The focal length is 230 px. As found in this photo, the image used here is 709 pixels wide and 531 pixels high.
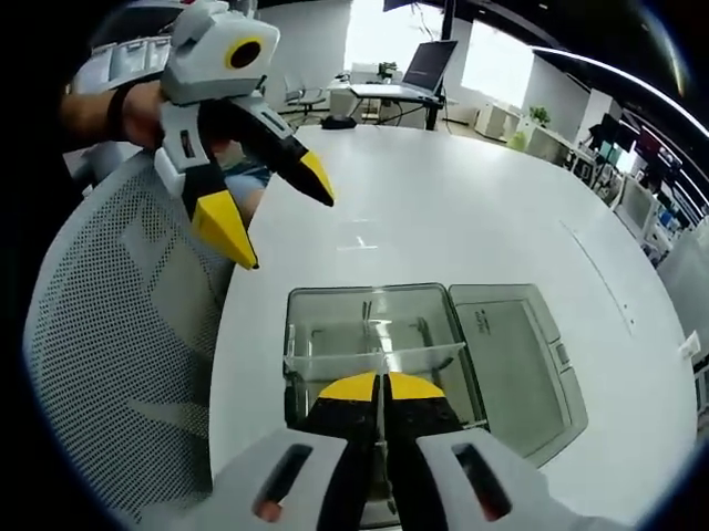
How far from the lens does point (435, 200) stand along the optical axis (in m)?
0.347

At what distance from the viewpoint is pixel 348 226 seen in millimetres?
285

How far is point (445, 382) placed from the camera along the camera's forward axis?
0.161m

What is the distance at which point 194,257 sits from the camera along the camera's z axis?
0.191m

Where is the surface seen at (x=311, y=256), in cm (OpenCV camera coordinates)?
(-6.4, -1.5, 24.8)

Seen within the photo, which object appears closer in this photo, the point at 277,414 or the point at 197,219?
the point at 197,219

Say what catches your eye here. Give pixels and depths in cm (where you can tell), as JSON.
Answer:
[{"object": "divider", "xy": [378, 355]}, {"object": "mesh chair", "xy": [112, 332]}, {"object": "lid", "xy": [515, 354], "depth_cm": 16.5}, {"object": "box", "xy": [372, 303], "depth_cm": 18.2}]

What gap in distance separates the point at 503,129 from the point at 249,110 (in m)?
5.167

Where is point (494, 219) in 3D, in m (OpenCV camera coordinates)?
(0.197, -0.081, 0.334)

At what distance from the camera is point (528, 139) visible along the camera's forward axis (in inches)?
109.85

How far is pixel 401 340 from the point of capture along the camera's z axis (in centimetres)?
19.1

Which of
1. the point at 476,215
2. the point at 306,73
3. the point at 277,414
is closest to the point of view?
the point at 277,414

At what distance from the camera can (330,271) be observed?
0.773ft

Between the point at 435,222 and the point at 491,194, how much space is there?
0.186m

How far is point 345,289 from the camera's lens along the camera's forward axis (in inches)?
6.64

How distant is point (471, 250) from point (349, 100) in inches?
87.71

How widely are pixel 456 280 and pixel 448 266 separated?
0.021 meters

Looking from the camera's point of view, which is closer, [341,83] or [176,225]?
[176,225]
